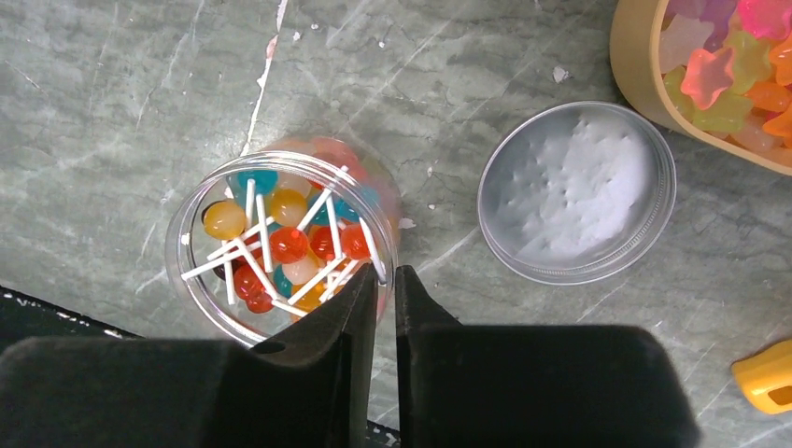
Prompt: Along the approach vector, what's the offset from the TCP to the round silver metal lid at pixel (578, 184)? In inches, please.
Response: 2.0

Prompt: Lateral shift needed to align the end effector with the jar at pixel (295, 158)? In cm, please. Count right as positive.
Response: -3.2

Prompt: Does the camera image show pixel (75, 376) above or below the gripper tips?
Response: below

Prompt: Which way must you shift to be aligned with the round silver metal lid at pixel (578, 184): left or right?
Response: right

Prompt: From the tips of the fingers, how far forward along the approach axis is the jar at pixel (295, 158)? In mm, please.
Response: 27

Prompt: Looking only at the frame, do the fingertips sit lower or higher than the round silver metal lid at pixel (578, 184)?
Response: lower

